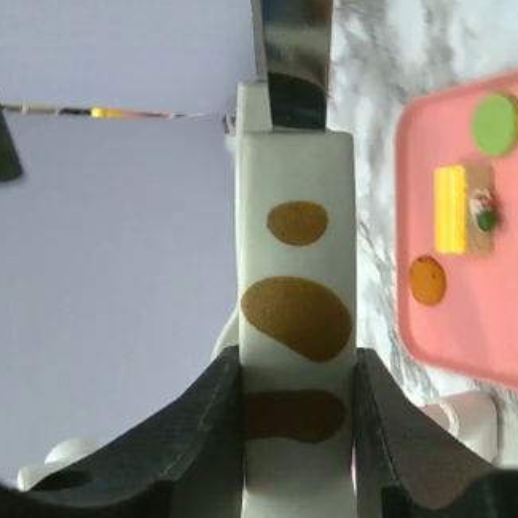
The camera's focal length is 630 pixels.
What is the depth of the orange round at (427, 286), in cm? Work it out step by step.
Actual size ~ 4.1 cm
Edges: (427, 255), (427, 305)
Size in the image = 305 - 255 = 50 px
Distance = focal length * actual size / size in the image = 630 * 4.1 / 50 = 51.7 cm
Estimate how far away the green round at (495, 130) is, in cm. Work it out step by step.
Actual size ~ 4.3 cm
Edges: (495, 94), (495, 156)
Size in the image = 156 - 94 = 62 px
Distance = focal length * actual size / size in the image = 630 * 4.3 / 62 = 43.7 cm
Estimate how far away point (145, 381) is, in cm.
72.5
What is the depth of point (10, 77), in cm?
73.2
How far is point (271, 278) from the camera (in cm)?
12.2
